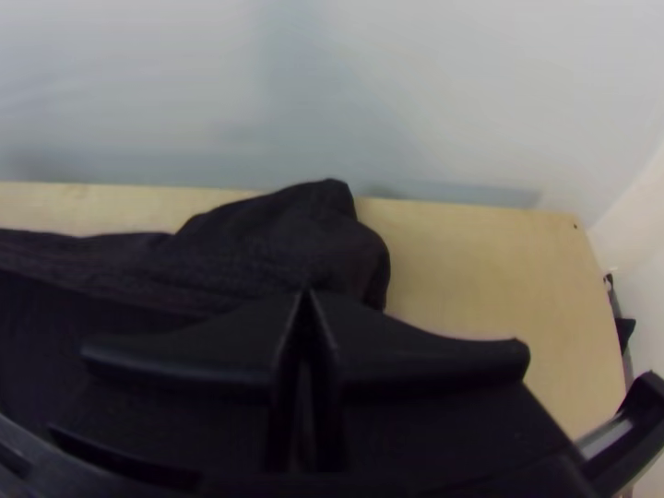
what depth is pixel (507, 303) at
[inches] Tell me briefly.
The depth of pixel (507, 303) is 10.2 inches.
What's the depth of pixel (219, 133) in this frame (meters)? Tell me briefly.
The camera sees pixel (219, 133) at a depth of 0.298 meters.
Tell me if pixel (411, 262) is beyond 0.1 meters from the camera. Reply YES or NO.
YES
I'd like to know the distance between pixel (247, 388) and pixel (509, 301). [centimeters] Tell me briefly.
Pixel (509, 301) lies at a distance from pixel (247, 388) of about 28.7 centimeters.
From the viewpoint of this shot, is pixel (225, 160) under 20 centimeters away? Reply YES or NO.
NO
